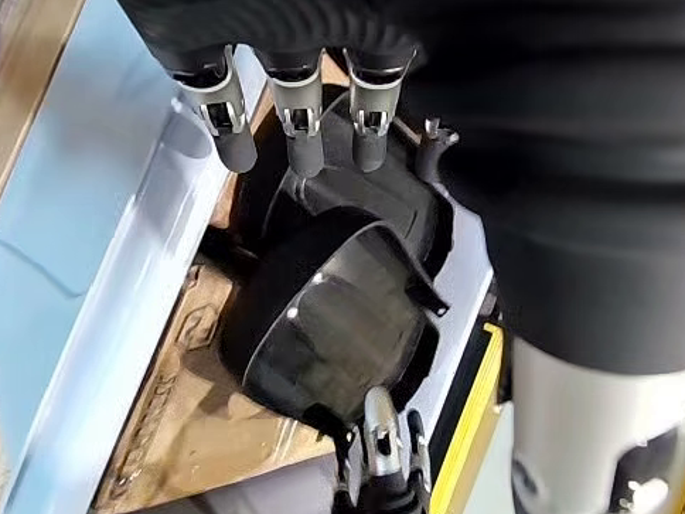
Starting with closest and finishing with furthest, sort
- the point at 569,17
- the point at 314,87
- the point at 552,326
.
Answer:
the point at 569,17
the point at 552,326
the point at 314,87

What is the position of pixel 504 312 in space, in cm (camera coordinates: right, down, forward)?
(2.7, 0.9, 7.4)

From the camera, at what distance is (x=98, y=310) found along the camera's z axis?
6.40 inches

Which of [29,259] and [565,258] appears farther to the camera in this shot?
[29,259]

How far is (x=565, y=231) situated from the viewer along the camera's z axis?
0.180 ft

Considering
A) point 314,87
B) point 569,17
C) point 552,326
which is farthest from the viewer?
point 314,87

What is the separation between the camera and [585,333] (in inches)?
2.46

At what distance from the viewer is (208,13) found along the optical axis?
7.7 centimetres

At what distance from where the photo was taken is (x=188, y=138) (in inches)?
6.57

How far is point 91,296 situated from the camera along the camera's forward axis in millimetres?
164

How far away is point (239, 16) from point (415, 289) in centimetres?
32.7

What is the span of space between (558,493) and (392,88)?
0.114 metres

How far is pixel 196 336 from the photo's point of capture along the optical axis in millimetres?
244

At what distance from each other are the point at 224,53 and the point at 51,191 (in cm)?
26.1

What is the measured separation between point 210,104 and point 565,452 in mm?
120

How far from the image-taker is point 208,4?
0.245 ft

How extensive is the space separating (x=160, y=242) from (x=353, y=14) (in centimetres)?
12.3

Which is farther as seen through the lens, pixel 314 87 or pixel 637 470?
pixel 314 87

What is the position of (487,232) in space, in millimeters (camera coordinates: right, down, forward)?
(21, -4, 66)

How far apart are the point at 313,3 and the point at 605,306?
6.1 cm

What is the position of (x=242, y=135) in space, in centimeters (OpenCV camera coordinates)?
(-3.3, -4.0, 14.6)

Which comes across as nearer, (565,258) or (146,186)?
(565,258)

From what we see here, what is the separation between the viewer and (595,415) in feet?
0.230
